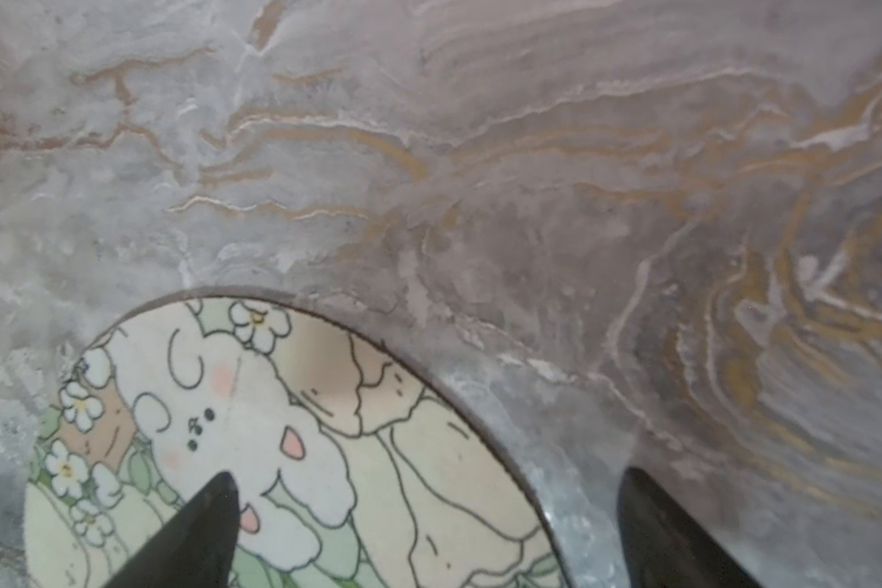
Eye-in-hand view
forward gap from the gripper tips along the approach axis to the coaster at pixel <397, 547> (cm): 0.8
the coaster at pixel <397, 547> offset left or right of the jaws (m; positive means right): -0.011
